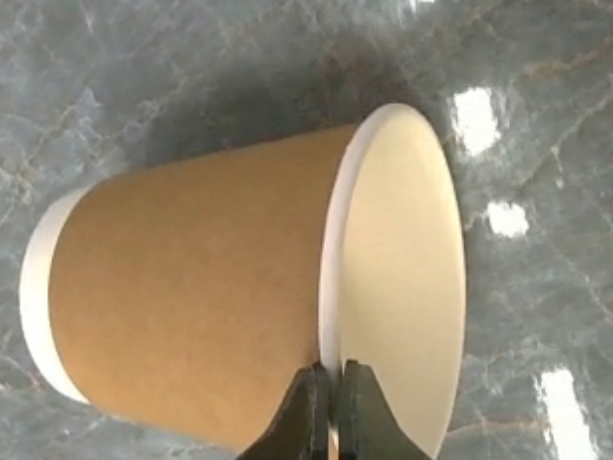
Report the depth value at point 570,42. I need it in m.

Estimated at 0.183m.

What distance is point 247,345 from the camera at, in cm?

That's 15.9cm.

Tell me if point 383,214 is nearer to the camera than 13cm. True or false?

False.

